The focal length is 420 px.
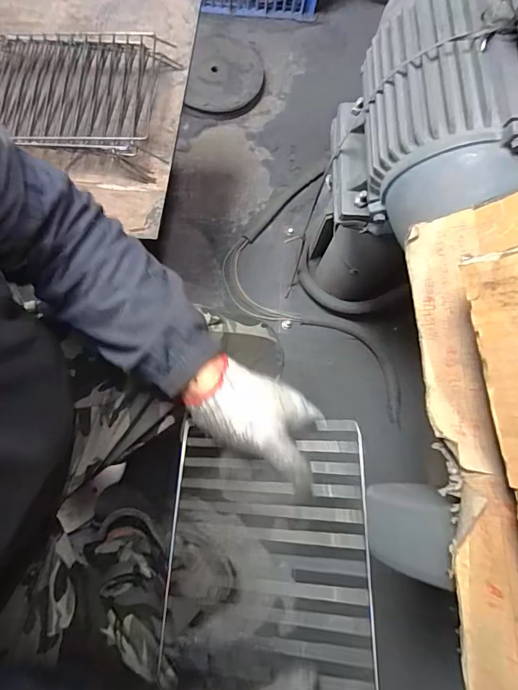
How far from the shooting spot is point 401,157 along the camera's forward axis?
43.1 cm

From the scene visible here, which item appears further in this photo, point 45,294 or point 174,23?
point 174,23

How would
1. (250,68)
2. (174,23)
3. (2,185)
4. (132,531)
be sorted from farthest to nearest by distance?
(250,68) > (132,531) > (174,23) > (2,185)

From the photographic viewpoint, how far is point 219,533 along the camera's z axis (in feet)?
1.431

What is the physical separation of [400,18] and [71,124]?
0.462 metres

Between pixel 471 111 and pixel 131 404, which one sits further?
pixel 131 404

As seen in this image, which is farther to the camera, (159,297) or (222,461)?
(222,461)

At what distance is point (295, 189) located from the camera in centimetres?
112.0

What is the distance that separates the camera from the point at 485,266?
257mm

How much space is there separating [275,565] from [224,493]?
0.078 m

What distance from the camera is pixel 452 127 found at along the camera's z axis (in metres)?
0.390

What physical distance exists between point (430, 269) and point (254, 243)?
0.802m

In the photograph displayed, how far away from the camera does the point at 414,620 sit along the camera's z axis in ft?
2.965

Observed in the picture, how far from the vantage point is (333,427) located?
1.478 feet

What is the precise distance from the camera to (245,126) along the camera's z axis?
3.826 ft

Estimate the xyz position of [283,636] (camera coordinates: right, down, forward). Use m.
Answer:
(0.019, 0.242, 0.401)

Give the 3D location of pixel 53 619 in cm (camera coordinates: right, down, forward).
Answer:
(-22.1, 28.4, 48.3)

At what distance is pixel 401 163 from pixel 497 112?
0.307 ft

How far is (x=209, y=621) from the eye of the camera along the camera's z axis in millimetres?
410

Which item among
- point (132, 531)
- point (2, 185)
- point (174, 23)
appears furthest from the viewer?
point (132, 531)

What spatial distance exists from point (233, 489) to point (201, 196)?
0.882m

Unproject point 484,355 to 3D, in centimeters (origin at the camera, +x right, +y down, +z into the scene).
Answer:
(13.4, 0.3, 26.2)

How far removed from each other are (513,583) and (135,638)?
17.42 inches
